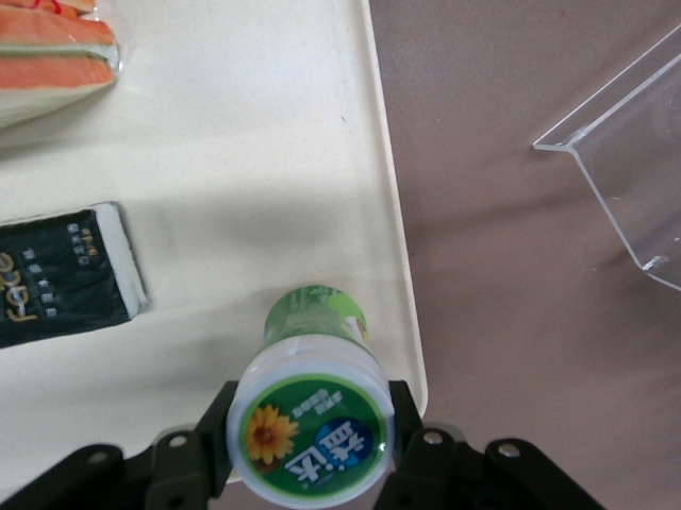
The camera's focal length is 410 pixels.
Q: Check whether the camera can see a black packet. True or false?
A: true
